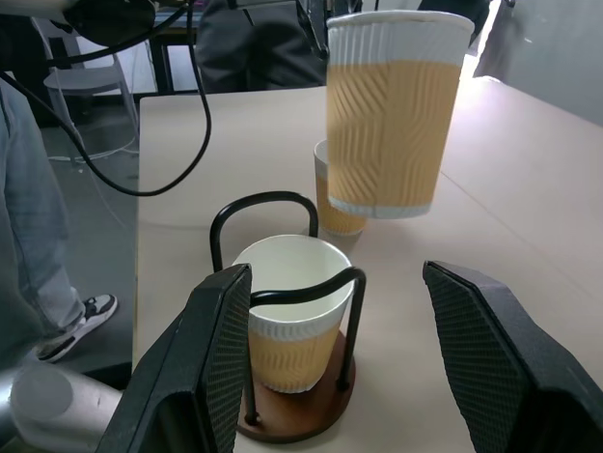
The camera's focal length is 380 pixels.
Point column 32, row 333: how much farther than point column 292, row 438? approximately 60.0 cm
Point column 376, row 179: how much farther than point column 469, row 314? approximately 11.3 cm
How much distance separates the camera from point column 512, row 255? approximately 39.9 cm
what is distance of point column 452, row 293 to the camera approximately 8.8 cm
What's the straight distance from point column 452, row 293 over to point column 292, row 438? approximately 19.3 cm
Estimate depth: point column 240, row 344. approximately 8.5 cm
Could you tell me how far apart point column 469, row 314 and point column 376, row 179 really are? approximately 12.1 cm
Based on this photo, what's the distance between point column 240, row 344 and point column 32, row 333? approximately 98.0 cm
